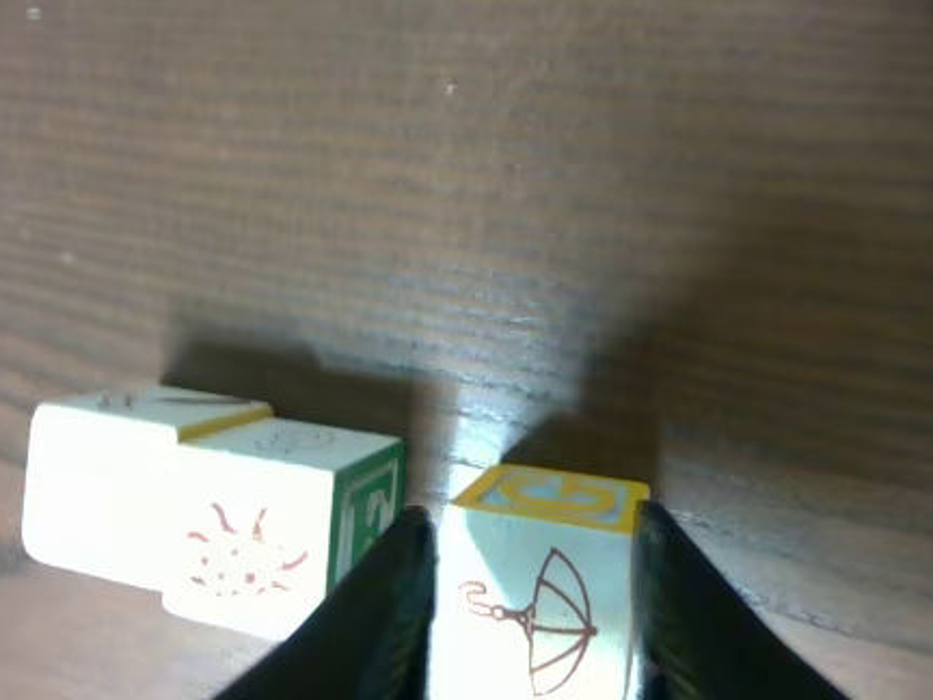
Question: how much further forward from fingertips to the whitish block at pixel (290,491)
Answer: 1.9 centimeters

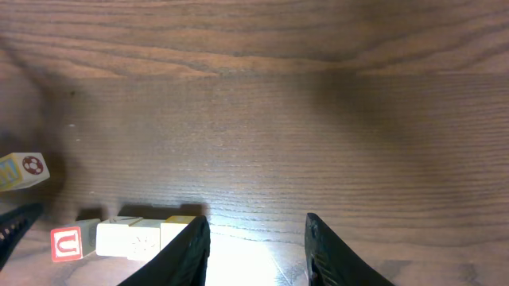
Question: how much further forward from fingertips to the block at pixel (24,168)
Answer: 15.0 centimeters

